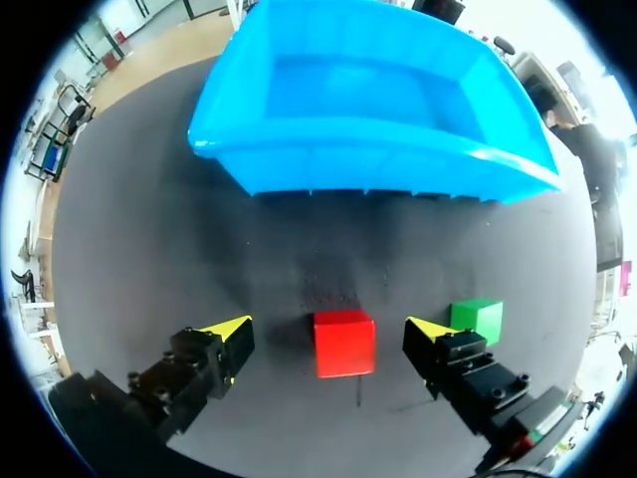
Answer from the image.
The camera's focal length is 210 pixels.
Query: Between the spot at pixel (370,394) and the blue plastic box @ (369,165), what's the distance, in cm?
Result: About 14.2 cm.
Query: How far is the spot at pixel (204,210) from where the picture was taken, in cm?
Result: About 12.3 cm.
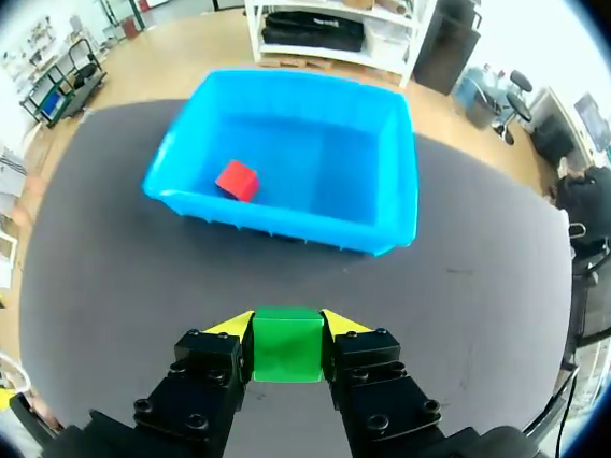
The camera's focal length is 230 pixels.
Query: Between the green cube @ (287,346) and the red cube @ (238,180), what's the distance, in cm?
Result: About 16.1 cm.
Query: How far is the red cube @ (238,180) from where the picture was taken, in cm?
Result: About 20.7 cm.
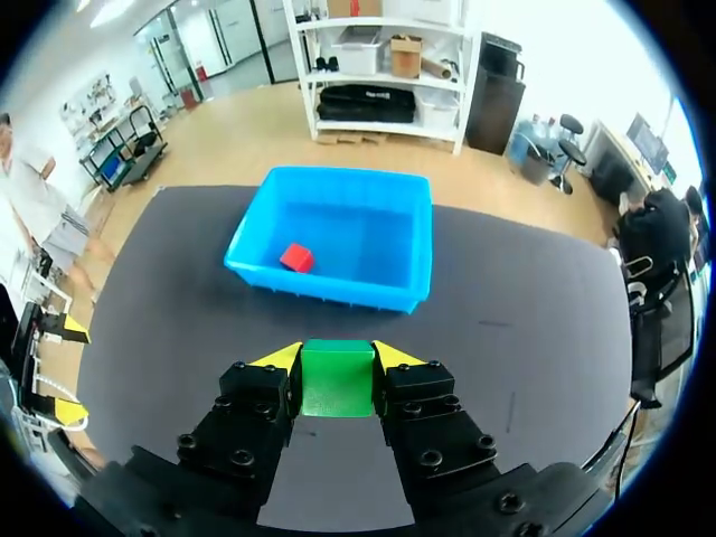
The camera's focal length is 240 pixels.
Query: Between the red cube @ (295,257) and the green cube @ (336,378), what's the distance, in cm?
Result: About 20.9 cm.
Query: How far is the spot at pixel (208,99) from where the picture was taken, in cm?
Result: About 279.1 cm.
